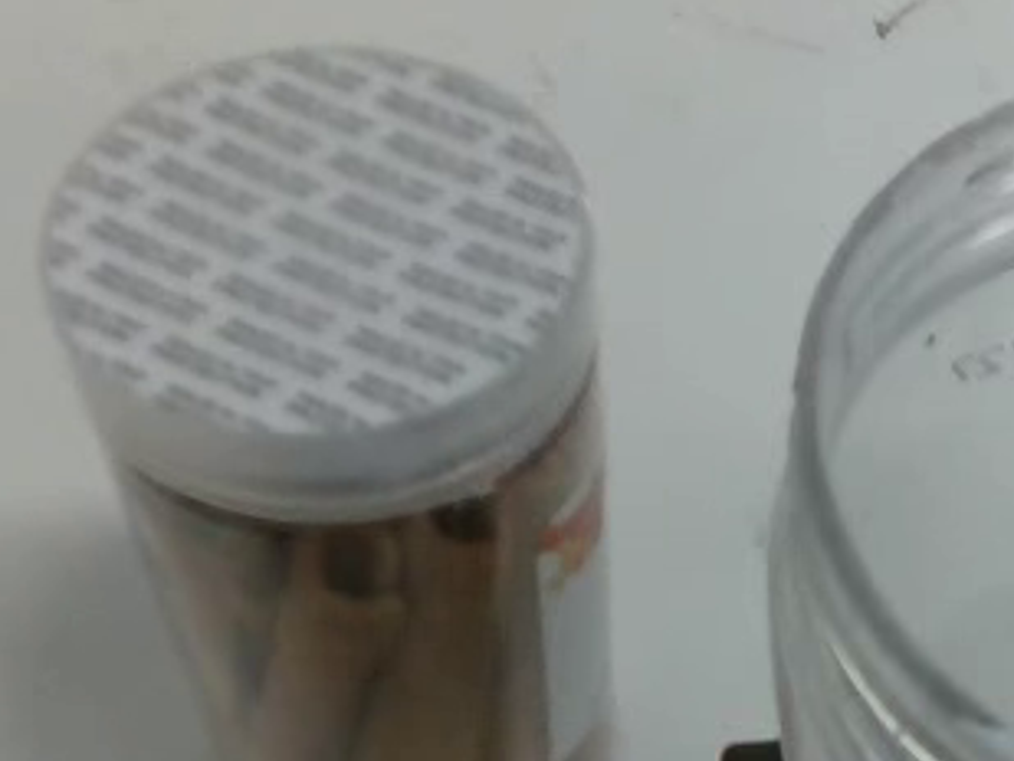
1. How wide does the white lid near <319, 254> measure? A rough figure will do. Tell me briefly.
About 61 mm across.
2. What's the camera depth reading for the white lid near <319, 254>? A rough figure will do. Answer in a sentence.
I'd say 232 mm.
